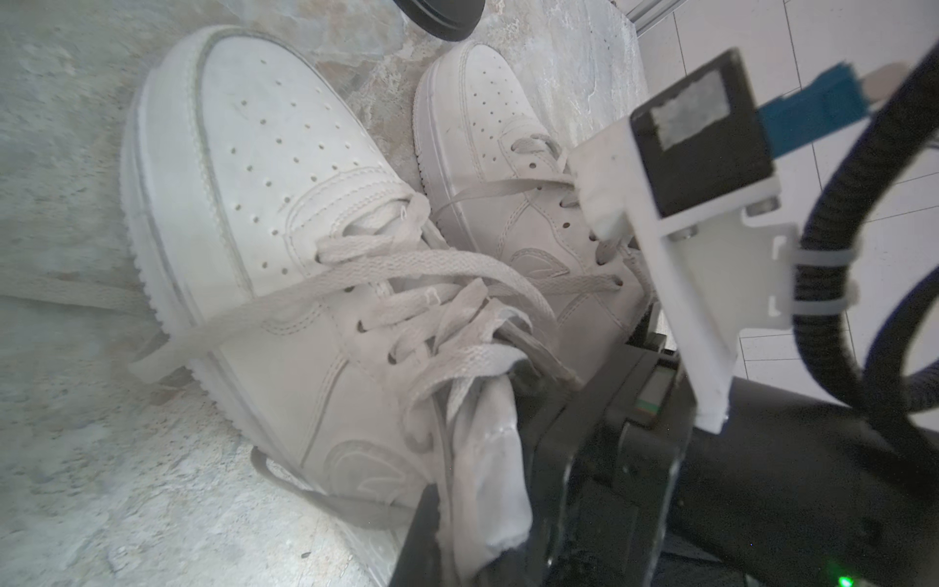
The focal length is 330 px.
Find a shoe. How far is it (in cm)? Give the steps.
Location: (327, 319)
Endpoints: (127, 124), (529, 524)
Apparent size = sqrt((529 - 127)**2 + (524 - 124)**2) = 567 px
Physical size ~ 17.2 cm
Distance from the camera = focal length * physical size / apparent size = 330 * 17.2 / 567 = 10.0 cm
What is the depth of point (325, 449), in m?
0.106
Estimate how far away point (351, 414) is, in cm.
10.2
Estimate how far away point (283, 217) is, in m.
0.116
